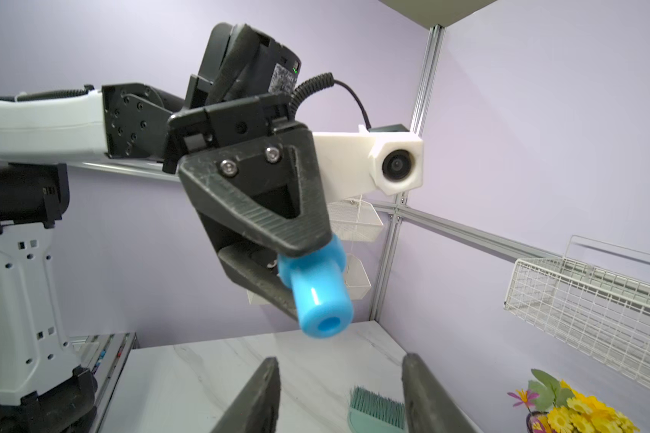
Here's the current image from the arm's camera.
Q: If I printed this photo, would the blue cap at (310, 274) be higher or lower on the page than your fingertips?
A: higher
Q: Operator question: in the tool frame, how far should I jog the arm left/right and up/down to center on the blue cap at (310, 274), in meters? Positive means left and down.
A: (+0.010, -0.036)
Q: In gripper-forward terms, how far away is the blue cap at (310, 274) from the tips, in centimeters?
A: 0.6
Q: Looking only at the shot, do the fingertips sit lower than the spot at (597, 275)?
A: yes
